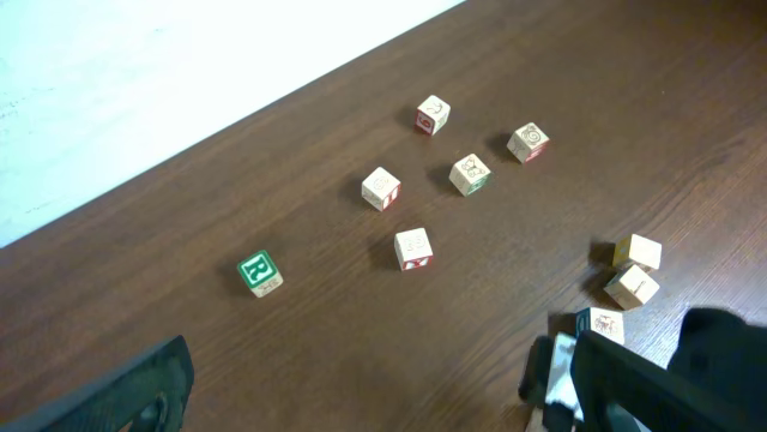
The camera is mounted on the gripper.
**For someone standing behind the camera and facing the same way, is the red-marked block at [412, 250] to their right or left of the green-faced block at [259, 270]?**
right

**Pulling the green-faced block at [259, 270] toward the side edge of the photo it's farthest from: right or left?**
right

